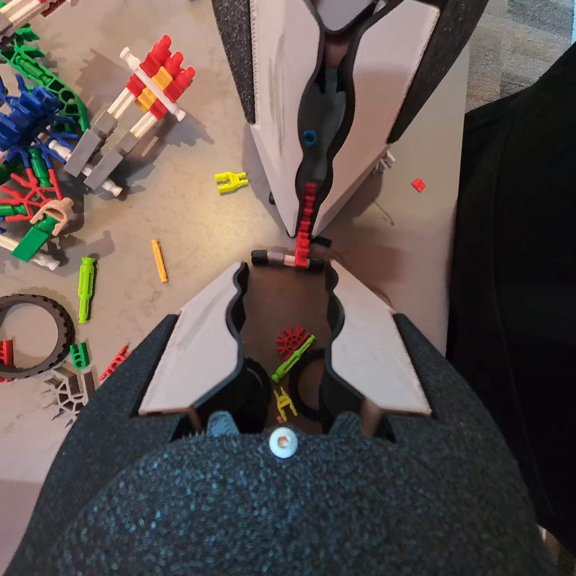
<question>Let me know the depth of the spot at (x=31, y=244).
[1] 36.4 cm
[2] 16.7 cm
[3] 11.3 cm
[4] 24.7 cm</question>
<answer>[3] 11.3 cm</answer>
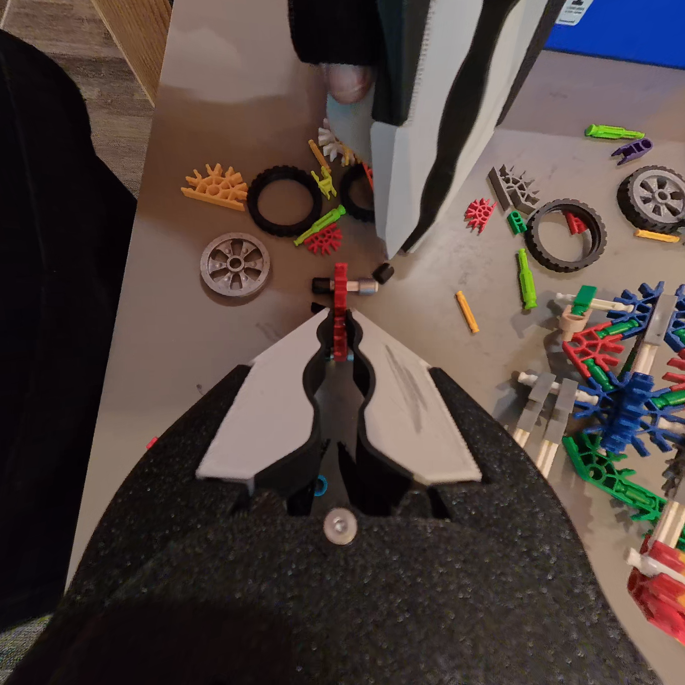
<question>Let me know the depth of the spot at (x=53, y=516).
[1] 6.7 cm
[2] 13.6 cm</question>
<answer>[2] 13.6 cm</answer>
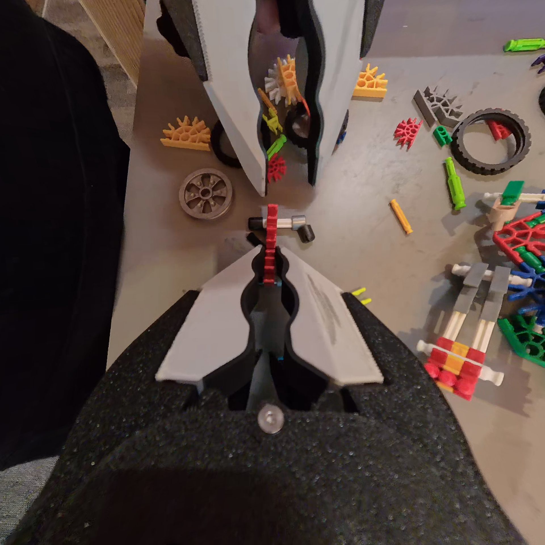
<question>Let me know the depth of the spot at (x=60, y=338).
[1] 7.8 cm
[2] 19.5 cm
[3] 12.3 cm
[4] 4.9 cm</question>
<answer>[3] 12.3 cm</answer>
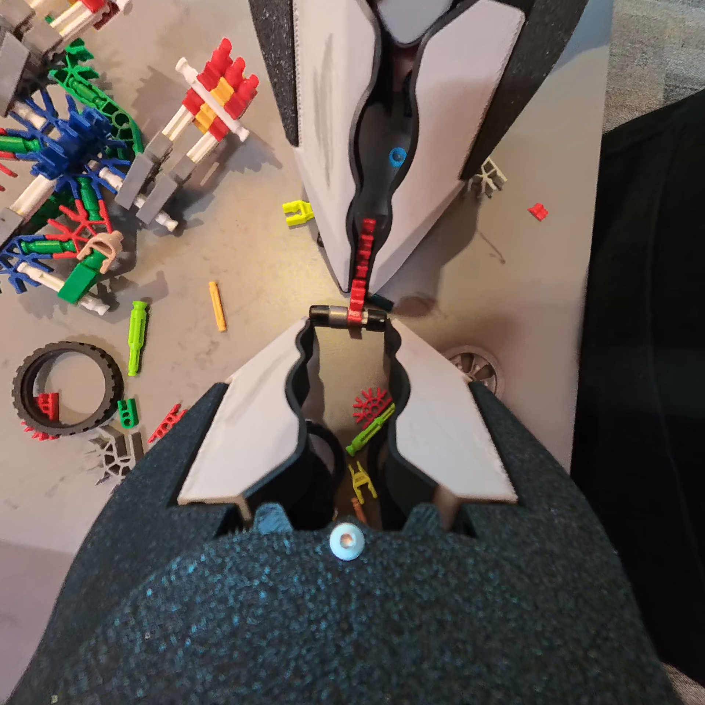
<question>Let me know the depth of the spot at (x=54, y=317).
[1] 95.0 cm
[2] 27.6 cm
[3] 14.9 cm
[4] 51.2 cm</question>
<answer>[3] 14.9 cm</answer>
